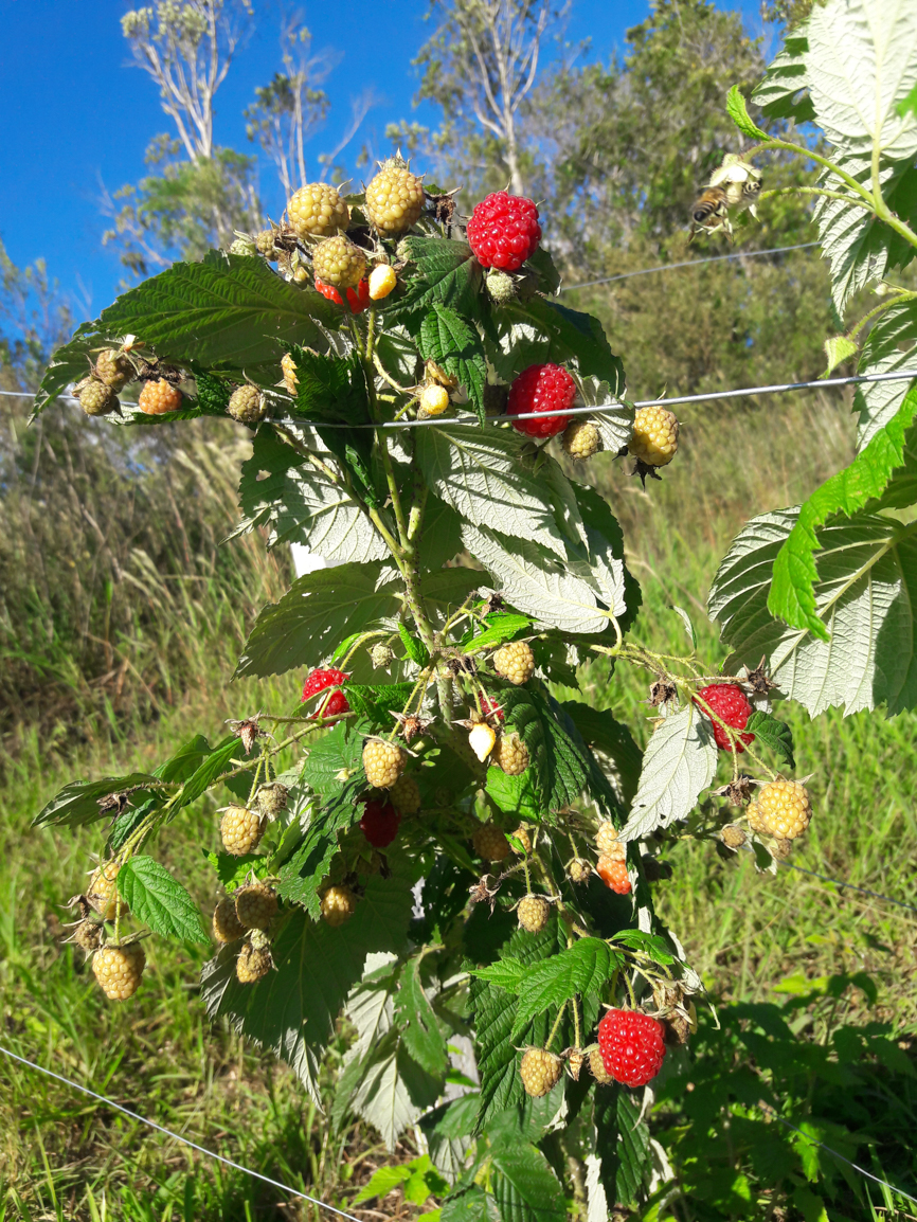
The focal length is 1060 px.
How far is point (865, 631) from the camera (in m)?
0.33
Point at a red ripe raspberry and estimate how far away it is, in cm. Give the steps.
Pixel: (504, 231)
Endpoints: (497, 267), (513, 196)
Size in pixels = √((513 - 497)² + (267 - 196)²) = 73 px
True size ≈ 2.0 cm
Depth = focal length · true size / size in pixels = 1060 · 2.0 / 73 = 29.0 cm
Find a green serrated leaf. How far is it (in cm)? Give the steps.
Pixel: (221, 315)
Endpoints: (104, 311), (337, 317)
Size in pixels = √((337 - 104)² + (317 - 311)²) = 233 px
True size ≈ 6.6 cm
Depth = focal length · true size / size in pixels = 1060 · 6.6 / 233 = 30.0 cm
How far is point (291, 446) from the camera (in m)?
0.34
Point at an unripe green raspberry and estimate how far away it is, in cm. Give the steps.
Pixel: (394, 198)
Endpoints: (387, 236), (400, 158)
Size in pixels = √((400 - 387)² + (236 - 158)²) = 79 px
True size ≈ 2.2 cm
Depth = focal length · true size / size in pixels = 1060 · 2.2 / 79 = 29.5 cm
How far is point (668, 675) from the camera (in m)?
0.31
